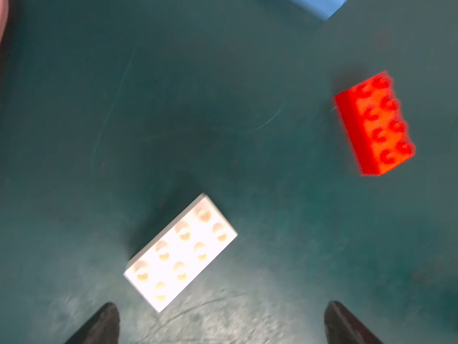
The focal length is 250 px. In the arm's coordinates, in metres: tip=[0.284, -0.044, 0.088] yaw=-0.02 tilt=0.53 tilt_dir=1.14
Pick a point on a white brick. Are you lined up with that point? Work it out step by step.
White brick: pixel (181, 251)
Where the gripper would land: (200, 272)
Error right in the picture: about -0.011 m
Error up in the picture: about 0.013 m
Picture right, in the arm's axes = (cos(yaw), sin(yaw)) = (cos(-0.02), sin(-0.02)) = (1.000, -0.020)
Picture up, in the arm's axes = (-sin(yaw), cos(yaw)) = (0.020, 1.000)
Move = error right * picture right + error up * picture up = -0.011 * (1.000, -0.020) + 0.013 * (0.020, 1.000) = (-0.011, 0.013) m
Target = tip + move = (0.284, -0.044) + (-0.011, 0.013) = (0.273, -0.031) m
Distance to move = sqrt((-0.011)^2 + 0.013^2) = 0.017 m
Lined up (within 0.02 m)? 0.017 < 0.02, so yes
